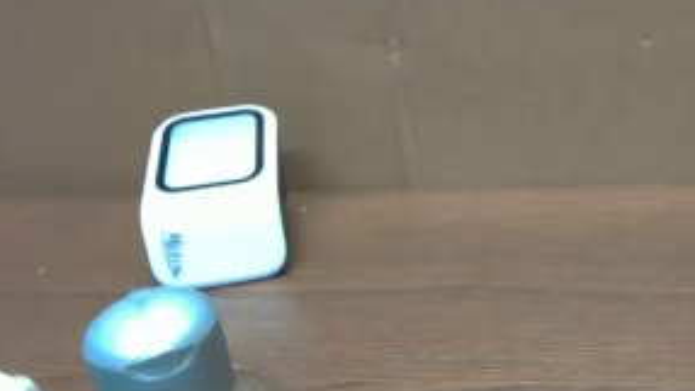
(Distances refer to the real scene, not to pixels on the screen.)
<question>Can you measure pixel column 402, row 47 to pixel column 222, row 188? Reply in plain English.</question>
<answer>Around 18.0 centimetres, point to point.</answer>
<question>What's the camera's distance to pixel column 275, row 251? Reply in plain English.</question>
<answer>About 54.4 centimetres from the camera.</answer>
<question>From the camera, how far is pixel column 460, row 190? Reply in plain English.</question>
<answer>About 64.0 centimetres from the camera.</answer>
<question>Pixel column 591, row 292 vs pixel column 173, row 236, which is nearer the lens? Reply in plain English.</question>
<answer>It's pixel column 591, row 292.</answer>
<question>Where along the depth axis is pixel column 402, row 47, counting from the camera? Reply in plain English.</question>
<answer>Close to 61.6 centimetres.</answer>
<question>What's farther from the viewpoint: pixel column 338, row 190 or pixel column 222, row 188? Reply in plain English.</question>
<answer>Pixel column 338, row 190 is further away.</answer>
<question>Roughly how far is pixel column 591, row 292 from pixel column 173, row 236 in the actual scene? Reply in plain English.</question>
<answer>Roughly 27.2 centimetres in a straight line.</answer>
